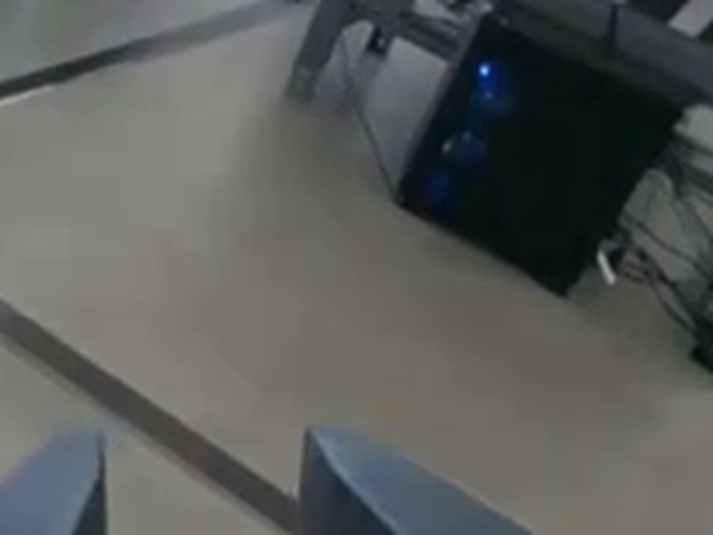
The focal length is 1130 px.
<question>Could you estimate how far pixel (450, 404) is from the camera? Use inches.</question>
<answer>approx. 86.5 inches</answer>
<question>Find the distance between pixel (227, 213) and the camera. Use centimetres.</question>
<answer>approx. 246.2 centimetres</answer>
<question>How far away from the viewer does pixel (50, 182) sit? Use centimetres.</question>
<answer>approx. 228.0 centimetres</answer>
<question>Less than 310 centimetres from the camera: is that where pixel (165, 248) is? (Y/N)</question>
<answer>Y</answer>
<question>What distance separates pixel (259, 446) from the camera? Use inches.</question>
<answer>approx. 73.8 inches</answer>
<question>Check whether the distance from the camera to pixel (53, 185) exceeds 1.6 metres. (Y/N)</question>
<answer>Y</answer>
